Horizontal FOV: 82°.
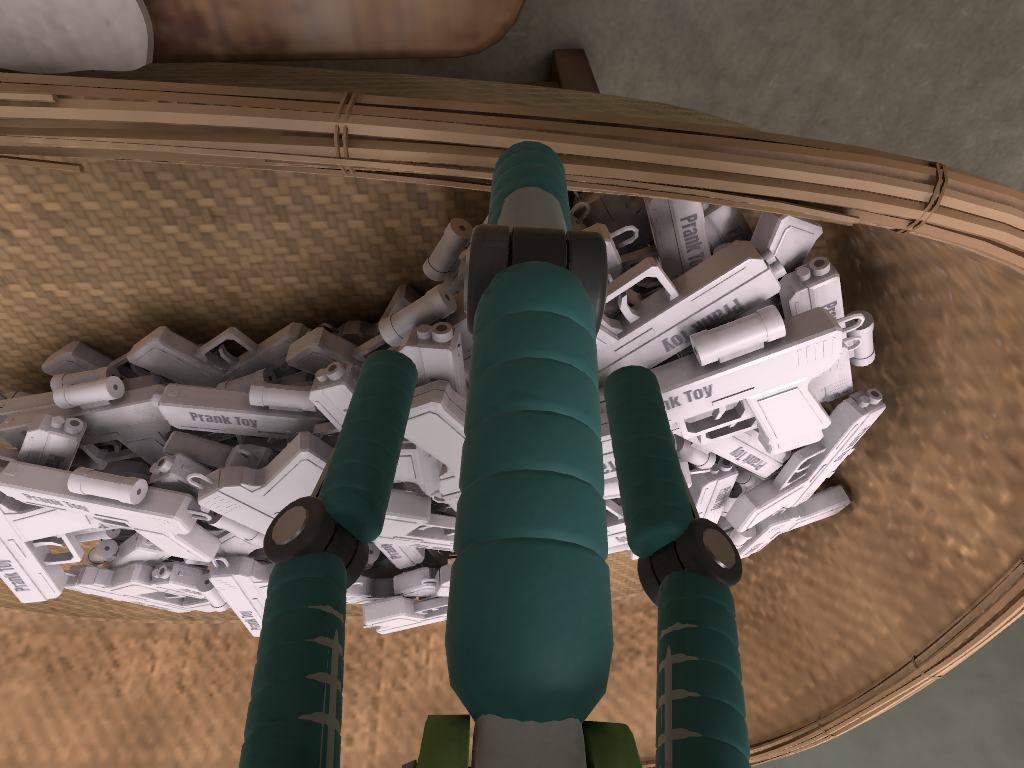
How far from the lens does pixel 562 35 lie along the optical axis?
810mm

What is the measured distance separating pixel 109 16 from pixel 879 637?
656 mm

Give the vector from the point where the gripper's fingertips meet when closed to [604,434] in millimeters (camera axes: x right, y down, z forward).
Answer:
(43, 32, 149)

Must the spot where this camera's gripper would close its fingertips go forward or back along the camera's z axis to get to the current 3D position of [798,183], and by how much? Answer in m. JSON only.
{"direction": "forward", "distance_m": 0.038}

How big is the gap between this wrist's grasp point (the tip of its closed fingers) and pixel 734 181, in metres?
0.087

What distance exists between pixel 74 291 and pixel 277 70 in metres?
0.258

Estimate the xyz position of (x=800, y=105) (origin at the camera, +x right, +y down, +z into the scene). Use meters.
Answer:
(0.434, -0.419, 0.886)

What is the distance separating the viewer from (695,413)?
310 mm

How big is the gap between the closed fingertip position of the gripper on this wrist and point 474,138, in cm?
6.4

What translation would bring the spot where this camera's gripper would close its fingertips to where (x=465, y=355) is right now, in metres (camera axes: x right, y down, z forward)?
(-0.026, -0.008, 0.188)

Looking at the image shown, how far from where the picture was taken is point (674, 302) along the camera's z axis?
0.925ft

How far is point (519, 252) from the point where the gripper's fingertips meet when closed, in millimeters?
64

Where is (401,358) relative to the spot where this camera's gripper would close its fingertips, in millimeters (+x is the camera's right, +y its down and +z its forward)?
(-28, 2, 13)

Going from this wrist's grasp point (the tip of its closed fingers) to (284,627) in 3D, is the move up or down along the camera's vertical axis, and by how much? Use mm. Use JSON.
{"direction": "down", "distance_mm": 47}

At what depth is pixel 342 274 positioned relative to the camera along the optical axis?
0.427 m

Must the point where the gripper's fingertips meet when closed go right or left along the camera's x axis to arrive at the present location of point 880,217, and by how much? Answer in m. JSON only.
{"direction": "right", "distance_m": 0.110}

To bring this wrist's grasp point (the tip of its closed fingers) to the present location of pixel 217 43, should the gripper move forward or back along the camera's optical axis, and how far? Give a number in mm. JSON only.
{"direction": "forward", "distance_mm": 36}

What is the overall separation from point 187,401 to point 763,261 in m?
0.348

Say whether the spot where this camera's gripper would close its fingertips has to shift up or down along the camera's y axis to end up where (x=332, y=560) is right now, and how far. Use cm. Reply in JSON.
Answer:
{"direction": "down", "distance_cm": 4.0}

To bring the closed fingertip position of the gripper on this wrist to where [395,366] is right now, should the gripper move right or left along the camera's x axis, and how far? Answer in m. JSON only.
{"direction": "left", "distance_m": 0.029}
